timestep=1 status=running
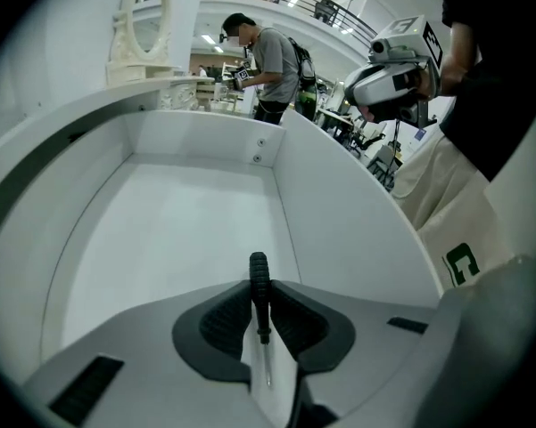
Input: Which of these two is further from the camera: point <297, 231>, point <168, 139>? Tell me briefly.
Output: I'd go with point <168, 139>.
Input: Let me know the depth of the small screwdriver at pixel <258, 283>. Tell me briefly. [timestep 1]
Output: The depth is 10.2 cm.
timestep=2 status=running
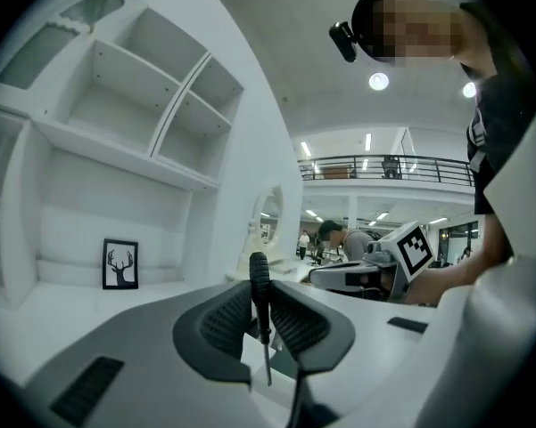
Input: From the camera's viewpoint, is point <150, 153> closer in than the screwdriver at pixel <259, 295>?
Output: nope
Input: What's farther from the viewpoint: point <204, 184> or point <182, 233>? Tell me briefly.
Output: It's point <182, 233>.
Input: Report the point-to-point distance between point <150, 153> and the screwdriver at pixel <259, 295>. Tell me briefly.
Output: I'd say 50.3 cm.
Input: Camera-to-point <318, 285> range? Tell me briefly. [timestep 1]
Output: About 11.4 cm from the camera.
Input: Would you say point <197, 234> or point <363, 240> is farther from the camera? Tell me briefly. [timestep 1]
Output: That would be point <197, 234>.
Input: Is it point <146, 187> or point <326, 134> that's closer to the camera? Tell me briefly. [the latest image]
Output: The closer one is point <146, 187>.
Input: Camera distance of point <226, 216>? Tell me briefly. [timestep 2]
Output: Looks like 95.5 cm.
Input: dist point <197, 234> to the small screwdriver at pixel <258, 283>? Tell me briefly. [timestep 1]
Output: Just about 8.3 cm.
